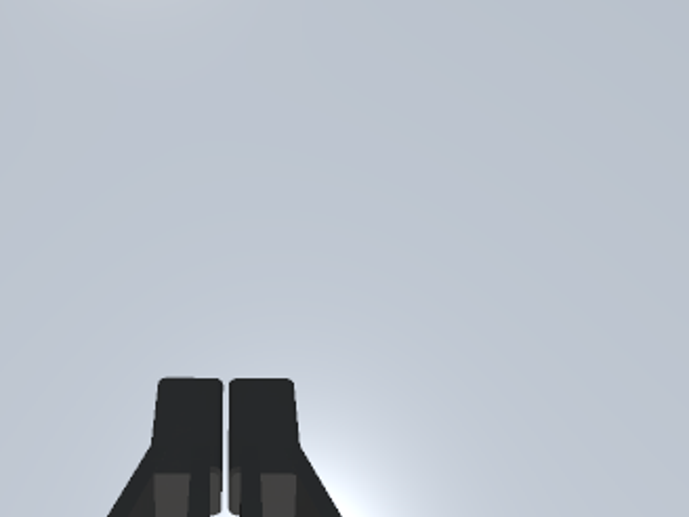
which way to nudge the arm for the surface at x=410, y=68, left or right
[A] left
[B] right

[B] right

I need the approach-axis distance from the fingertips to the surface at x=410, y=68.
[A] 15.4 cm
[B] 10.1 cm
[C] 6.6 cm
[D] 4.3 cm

[C] 6.6 cm

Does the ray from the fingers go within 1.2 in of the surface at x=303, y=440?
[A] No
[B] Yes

[A] No

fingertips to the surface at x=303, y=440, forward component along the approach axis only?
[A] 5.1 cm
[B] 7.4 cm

[A] 5.1 cm

